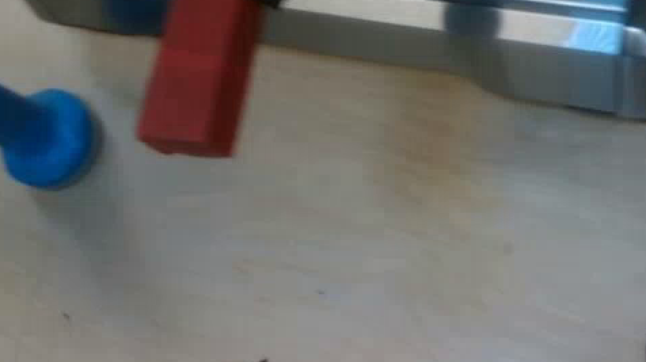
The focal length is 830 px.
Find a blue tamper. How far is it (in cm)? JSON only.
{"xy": [41, 136], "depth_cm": 39.6}
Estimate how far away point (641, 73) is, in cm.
30.6
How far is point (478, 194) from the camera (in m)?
0.357
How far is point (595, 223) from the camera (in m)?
0.341
